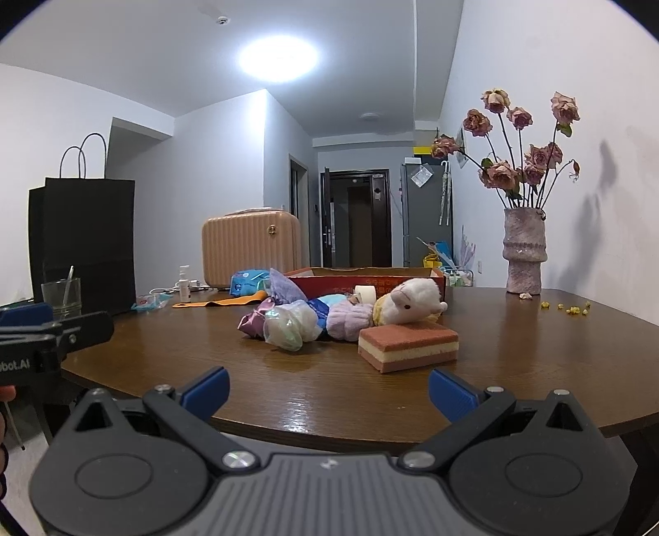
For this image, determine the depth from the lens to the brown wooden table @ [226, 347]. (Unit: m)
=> I'd estimate 0.399 m.
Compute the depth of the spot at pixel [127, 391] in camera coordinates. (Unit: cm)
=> Roughly 25.2 cm from the viewpoint.
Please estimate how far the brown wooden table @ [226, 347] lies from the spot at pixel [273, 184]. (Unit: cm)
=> Roughly 326.8 cm.
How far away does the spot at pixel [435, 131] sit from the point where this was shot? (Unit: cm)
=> Maybe 346.5 cm.
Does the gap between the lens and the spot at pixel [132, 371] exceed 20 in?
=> No
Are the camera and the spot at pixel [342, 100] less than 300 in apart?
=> Yes
